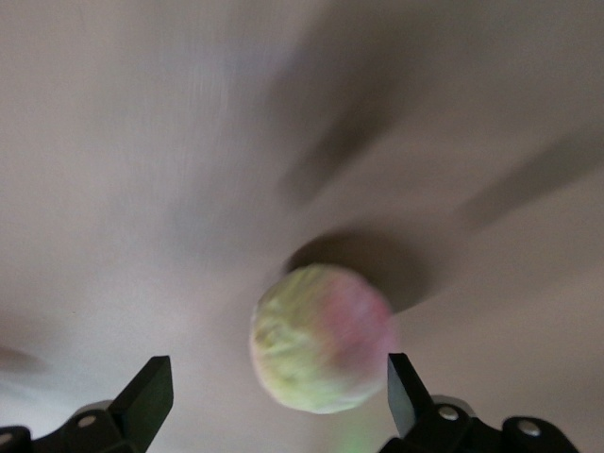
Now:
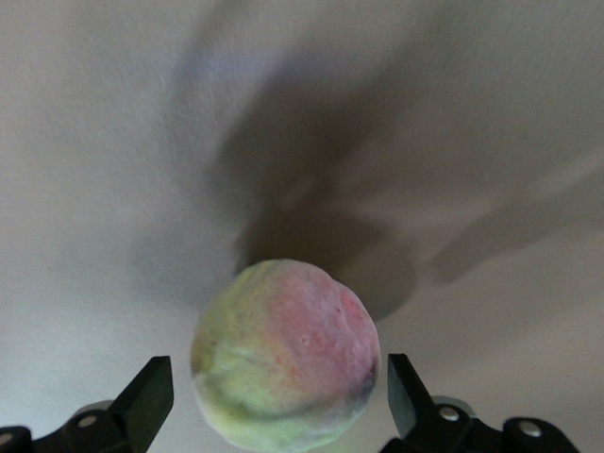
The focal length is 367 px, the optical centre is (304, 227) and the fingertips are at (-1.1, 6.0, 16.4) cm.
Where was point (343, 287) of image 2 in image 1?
[375, 291]
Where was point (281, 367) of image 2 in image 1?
[327, 352]
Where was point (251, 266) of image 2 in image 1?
[305, 266]
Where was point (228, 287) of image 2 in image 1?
[287, 282]
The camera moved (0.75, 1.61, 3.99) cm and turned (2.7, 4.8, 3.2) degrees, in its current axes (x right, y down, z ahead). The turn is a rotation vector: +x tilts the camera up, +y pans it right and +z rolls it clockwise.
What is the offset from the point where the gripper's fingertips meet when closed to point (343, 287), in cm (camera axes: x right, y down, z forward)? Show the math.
Same point in image 1: (375, 291)
Lens distortion: small
Without the rotation = (375, 291) rotated by (-2.7, -4.8, -3.2) degrees = (348, 305)
Parallax in y = 305 - 287 = 18 px
Pixels from centre = 305 - 227 = 78 px
Depth = (focal length * move down - pixels from centre * move ahead) / parallax = (367 * 1.61 - 78 * 3.99) / 18 = (590.87 - 311.22) / 18 = 279.65 / 18 = 15.5 cm
Right of the camera = (x - centre x) * depth / focal length = (343 - 304) * 15.5 / 367 = 1.6 cm
Down from the camera = (y - centre y) * depth / focal length = (287 - 227) * 15.5 / 367 = 2.5 cm
Offset = (right, down, depth) - fingertips = (1.6, 2.5, 15.5) - (-1.1, 6.0, 16.4) = (2.7, -3.5, -0.9) cm
Between the fingers? no
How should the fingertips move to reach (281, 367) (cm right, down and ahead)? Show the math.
Same point in image 1: (327, 352)
Lens distortion: small
Without the rotation = (327, 352) rotated by (-2.7, -4.8, -3.2) degrees = (304, 371)
Parallax in x = 304 - 281 = 23 px
Pixels from centre = 304 - 304 = 0 px
Depth = (focal length * move right - pixels from centre * move ahead) / parallax = (367 * 0.75 - 0 * 3.99) / 23 = (275.25 - 0) / 23 = 275.25 / 23 = 12.0 cm
Right of the camera = (x - centre x) * depth / focal length = (281 - 304) * 12.0 / 367 = -0.8 cm
Down from the camera = (y - centre y) * depth / focal length = (367 - 227) * 12.0 / 367 = 4.6 cm
Offset = (right, down, depth) - fingertips = (-0.8, 4.6, 12.0) - (-1.1, 6.0, 16.4) = (0.3, -1.4, -4.4) cm
Between the fingers? no
